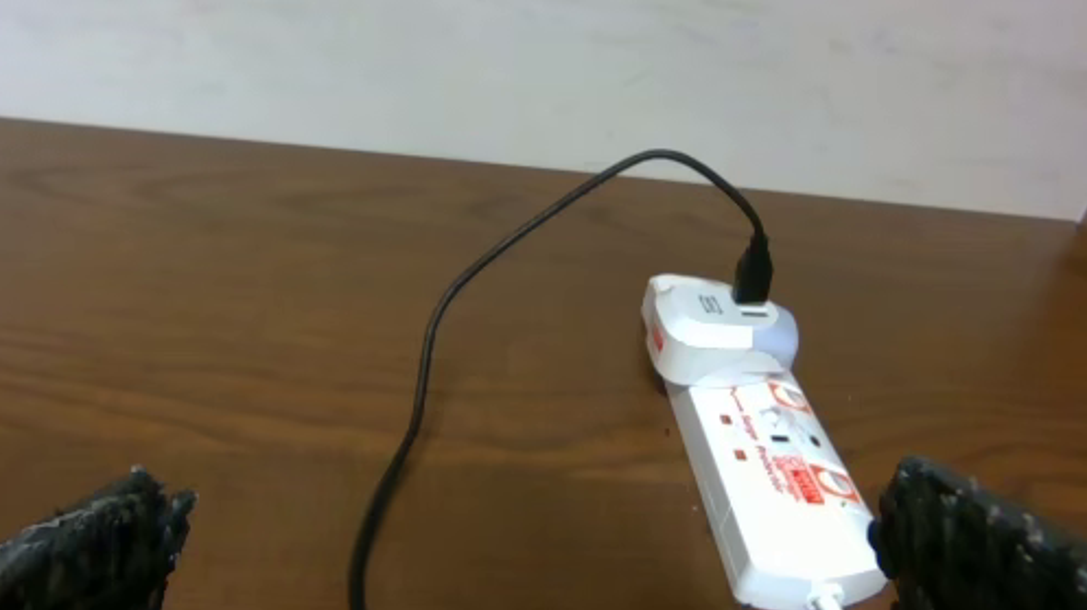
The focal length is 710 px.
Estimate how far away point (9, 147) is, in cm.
55.2
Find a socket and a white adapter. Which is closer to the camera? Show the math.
Socket: pixel (775, 466), depth ≈ 30.3 cm
White adapter: pixel (711, 315), depth ≈ 34.1 cm
Depths: 30.3 < 34.1
Answer: socket
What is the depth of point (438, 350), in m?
0.393
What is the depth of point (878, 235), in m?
0.574
